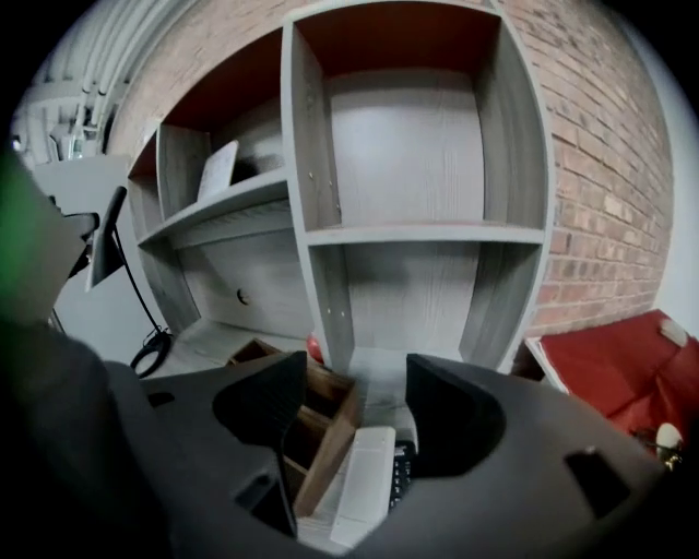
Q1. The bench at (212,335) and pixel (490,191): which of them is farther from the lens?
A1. Of the bench at (212,335) and pixel (490,191), the one sitting further away is the bench at (212,335).

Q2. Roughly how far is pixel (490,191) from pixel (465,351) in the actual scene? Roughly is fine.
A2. Between pixel (490,191) and pixel (465,351), the distance is 30 cm.

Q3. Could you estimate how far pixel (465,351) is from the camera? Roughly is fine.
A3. The depth of pixel (465,351) is 29 cm.

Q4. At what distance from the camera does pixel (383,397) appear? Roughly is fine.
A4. In camera coordinates, pixel (383,397) has a depth of 25 cm.

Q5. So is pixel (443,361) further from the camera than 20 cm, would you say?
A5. No.

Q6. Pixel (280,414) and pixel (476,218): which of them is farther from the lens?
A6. Of pixel (280,414) and pixel (476,218), the one sitting further away is pixel (476,218).

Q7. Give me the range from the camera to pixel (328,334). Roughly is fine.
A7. The range from the camera to pixel (328,334) is 21 cm.

